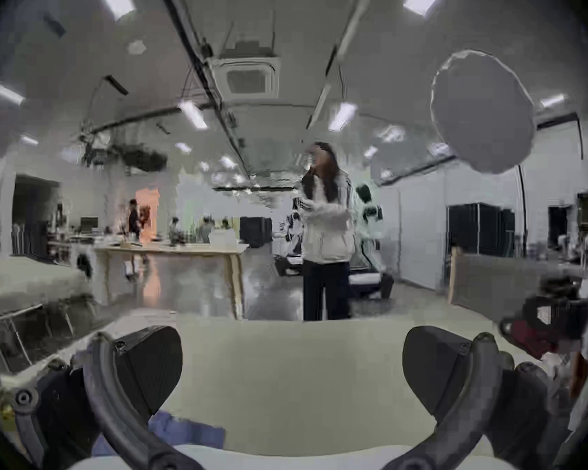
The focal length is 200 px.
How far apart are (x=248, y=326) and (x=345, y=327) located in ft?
1.62

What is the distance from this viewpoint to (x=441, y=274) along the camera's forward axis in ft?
8.01

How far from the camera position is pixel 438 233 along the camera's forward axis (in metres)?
2.58

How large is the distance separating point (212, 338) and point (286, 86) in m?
3.45

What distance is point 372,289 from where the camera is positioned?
7.793ft

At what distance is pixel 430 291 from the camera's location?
8.601ft

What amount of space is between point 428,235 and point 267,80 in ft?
11.92

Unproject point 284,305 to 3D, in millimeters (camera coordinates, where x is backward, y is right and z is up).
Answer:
(-2330, -121, -873)

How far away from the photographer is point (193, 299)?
221.1 cm

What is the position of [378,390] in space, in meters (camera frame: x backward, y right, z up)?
(-0.453, 0.265, -0.485)

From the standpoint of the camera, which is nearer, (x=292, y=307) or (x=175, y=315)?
(x=175, y=315)

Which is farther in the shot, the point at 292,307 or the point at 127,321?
the point at 292,307

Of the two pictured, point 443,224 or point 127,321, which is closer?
point 127,321

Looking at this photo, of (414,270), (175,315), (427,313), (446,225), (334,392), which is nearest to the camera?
(334,392)

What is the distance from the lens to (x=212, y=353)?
24.64 inches

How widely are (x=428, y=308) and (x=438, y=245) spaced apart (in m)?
1.07

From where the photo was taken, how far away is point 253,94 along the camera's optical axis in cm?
283.1

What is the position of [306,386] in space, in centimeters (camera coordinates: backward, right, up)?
(-49.7, 4.0, -47.4)

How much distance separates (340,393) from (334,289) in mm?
907

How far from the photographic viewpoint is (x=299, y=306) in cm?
235.1

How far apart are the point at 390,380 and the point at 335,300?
0.86 m

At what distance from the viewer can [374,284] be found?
93.68 inches

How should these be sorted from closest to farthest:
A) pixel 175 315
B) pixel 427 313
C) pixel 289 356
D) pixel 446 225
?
1. pixel 289 356
2. pixel 175 315
3. pixel 427 313
4. pixel 446 225
